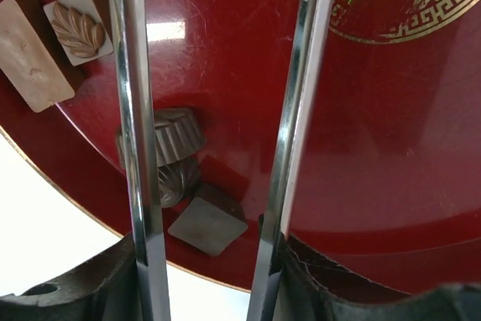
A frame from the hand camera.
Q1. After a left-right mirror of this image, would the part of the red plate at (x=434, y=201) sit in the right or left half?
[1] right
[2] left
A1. 2

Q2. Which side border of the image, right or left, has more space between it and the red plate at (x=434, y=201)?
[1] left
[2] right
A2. 1

